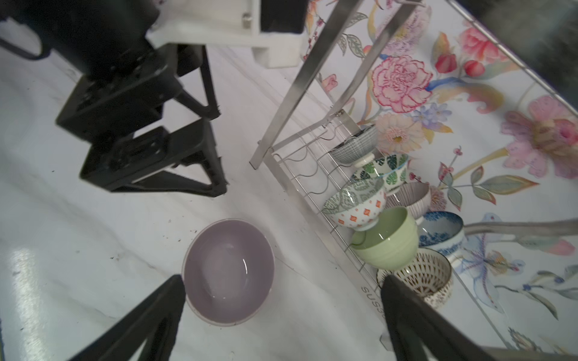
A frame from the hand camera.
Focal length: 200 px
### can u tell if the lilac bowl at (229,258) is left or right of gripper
left

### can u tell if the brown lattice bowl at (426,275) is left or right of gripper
right

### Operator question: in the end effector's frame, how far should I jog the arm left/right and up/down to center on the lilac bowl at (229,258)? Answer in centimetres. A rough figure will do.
left: 8 centimetres and down: 17 centimetres

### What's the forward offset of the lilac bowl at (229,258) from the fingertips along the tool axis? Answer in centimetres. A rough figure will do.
16 centimetres

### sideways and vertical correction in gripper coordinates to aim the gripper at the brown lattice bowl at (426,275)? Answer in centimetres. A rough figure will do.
right: 26 centimetres and down: 23 centimetres

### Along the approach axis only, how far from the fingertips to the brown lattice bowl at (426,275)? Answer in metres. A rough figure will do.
0.18 metres

